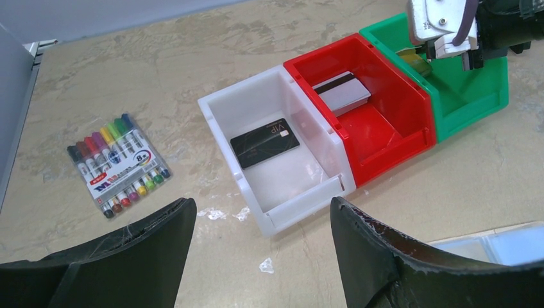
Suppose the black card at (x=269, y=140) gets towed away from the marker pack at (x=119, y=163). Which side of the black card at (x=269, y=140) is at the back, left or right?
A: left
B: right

A

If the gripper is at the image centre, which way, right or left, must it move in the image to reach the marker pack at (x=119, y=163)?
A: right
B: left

B

